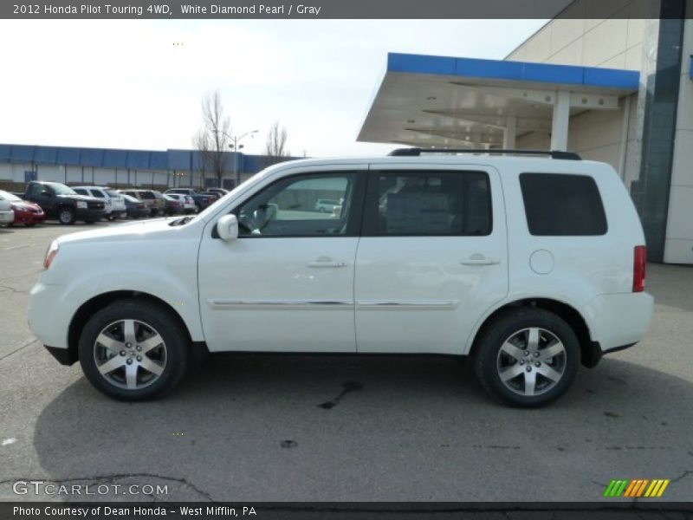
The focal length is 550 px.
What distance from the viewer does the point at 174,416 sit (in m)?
4.11

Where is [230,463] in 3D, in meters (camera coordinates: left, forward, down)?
(0.73, 3.44, 1.27)

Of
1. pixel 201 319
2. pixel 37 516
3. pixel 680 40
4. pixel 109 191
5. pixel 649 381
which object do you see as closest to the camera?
pixel 37 516

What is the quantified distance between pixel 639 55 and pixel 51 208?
22.7 meters

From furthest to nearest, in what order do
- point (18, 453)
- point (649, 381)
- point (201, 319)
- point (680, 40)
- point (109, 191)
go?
point (109, 191), point (680, 40), point (649, 381), point (201, 319), point (18, 453)

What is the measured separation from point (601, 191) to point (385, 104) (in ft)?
52.9

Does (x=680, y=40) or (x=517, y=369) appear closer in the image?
(x=517, y=369)

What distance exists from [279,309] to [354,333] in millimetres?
610

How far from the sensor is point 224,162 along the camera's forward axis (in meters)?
53.0

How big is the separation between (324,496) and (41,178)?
76.1m

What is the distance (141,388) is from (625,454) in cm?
355

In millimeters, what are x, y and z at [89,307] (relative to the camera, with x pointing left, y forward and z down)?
(2038, 4344, 375)

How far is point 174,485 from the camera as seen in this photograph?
3178 mm

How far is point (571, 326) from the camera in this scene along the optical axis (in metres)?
4.51

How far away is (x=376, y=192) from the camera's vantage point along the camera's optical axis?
433cm

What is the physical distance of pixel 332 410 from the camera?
4.27m

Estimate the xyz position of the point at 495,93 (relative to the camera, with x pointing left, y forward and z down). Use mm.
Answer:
(-4288, 15711, -4785)

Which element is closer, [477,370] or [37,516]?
[37,516]

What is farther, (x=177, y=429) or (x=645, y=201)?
(x=645, y=201)

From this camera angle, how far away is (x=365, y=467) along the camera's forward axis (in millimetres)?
3402

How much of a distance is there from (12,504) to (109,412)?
3.97 ft

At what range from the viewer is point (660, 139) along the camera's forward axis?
13.2 meters

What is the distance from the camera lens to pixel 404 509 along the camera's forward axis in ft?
9.84
